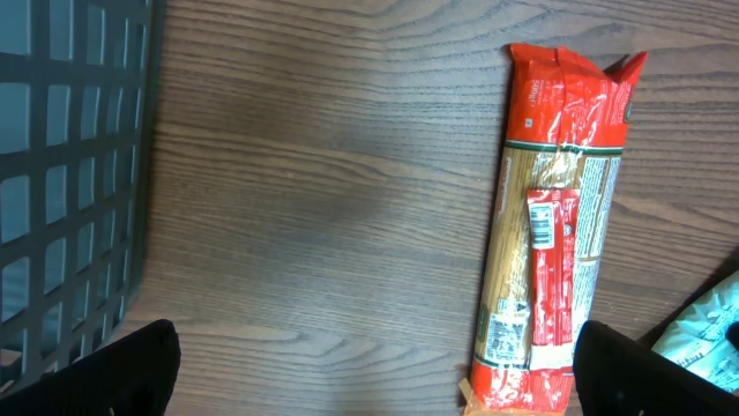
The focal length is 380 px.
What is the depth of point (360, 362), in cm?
33.8
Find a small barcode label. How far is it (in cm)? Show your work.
Location: (539, 209)
Edges: (540, 204), (543, 249)
Apparent size = sqrt((543 - 540)^2 + (249 - 204)^2) = 45 px
Physical size ≈ 3.2 cm
Distance from the camera = focal length * physical size / apparent size = 380 * 3.2 / 45 = 27.0 cm
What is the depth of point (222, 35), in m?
0.263
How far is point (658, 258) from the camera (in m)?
0.312
